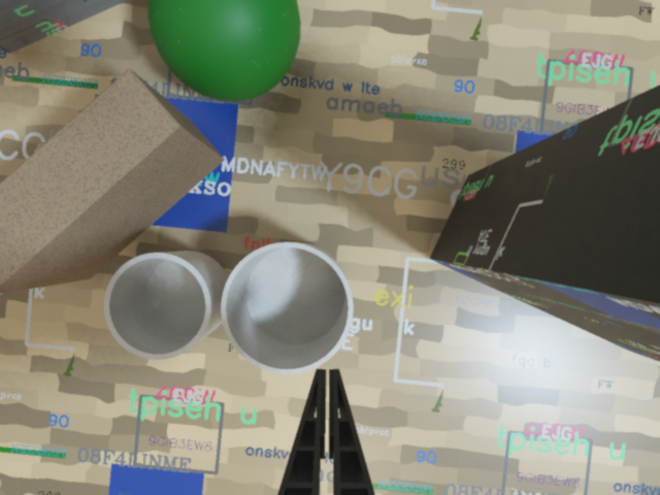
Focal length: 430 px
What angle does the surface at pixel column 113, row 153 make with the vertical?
90°.
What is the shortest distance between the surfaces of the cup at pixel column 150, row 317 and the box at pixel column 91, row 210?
2 cm.
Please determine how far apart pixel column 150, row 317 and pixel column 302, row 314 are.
8 cm.
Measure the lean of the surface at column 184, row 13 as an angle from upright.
66°.
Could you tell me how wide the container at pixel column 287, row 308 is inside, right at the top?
5 cm.
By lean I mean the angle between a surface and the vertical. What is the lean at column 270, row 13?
41°.
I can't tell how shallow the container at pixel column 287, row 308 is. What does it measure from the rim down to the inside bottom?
4 cm.
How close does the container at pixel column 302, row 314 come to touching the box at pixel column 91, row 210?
5 cm.
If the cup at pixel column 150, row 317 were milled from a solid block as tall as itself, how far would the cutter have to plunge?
4 cm.
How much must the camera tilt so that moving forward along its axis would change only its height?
1°.
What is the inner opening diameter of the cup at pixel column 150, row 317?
4 cm.
